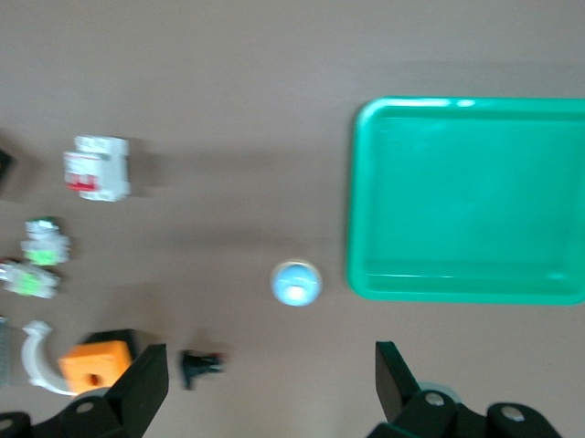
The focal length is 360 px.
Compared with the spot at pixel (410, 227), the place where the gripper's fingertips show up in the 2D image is lower.
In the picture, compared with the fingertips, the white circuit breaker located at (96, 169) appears higher.
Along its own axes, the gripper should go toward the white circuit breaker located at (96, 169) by 22 cm to the left and 9 cm up.
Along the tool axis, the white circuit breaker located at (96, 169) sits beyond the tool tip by 27 cm.
